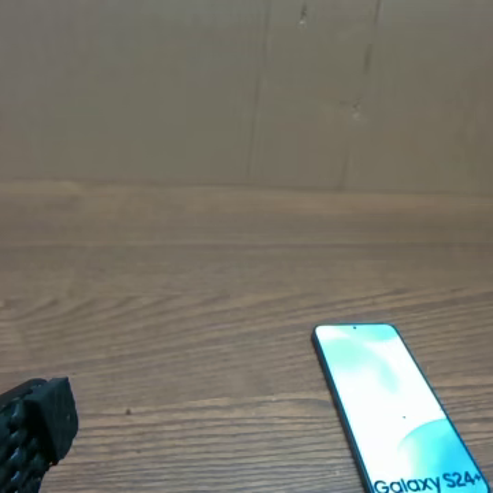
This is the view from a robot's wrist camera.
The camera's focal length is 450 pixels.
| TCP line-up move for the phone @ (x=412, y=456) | Right by 3 inches / down by 7 inches. |
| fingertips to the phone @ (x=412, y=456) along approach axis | 5 inches. |
